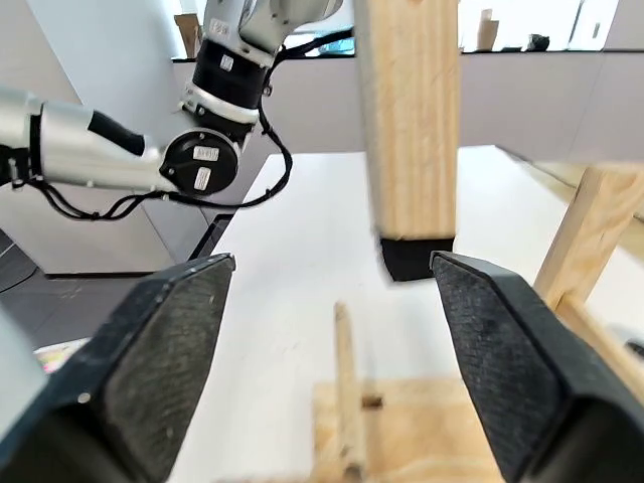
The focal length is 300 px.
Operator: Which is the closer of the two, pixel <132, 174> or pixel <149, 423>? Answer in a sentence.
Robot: Looking at pixel <132, 174> and pixel <149, 423>, the camera sits closer to pixel <149, 423>.
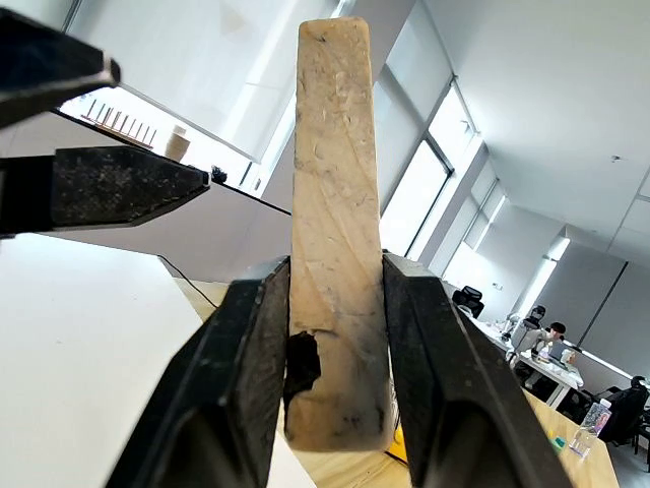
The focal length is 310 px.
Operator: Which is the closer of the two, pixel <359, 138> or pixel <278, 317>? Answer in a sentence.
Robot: Looking at pixel <359, 138> and pixel <278, 317>, the camera sits closer to pixel <278, 317>.
